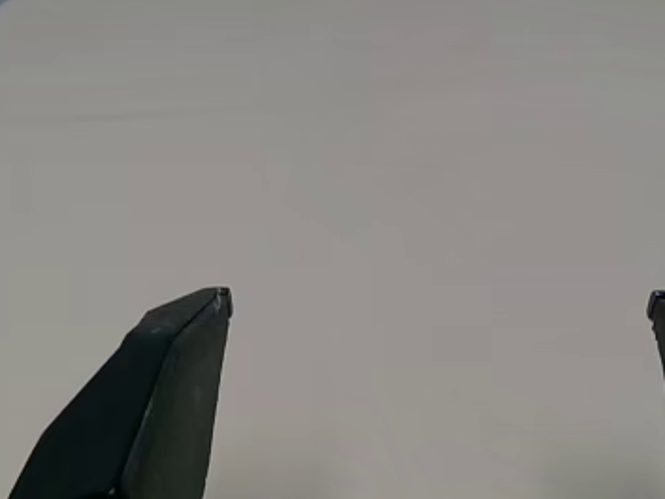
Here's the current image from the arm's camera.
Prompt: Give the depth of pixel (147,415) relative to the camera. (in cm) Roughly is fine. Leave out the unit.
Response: 9

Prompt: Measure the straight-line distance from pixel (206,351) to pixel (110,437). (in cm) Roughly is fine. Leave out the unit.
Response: 3

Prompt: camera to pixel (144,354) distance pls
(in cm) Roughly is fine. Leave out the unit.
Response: 10

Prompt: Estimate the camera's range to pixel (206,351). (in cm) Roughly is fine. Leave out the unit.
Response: 11

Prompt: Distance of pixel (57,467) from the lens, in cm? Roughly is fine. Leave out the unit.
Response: 8

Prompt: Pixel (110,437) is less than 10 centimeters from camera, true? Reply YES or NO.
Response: YES.

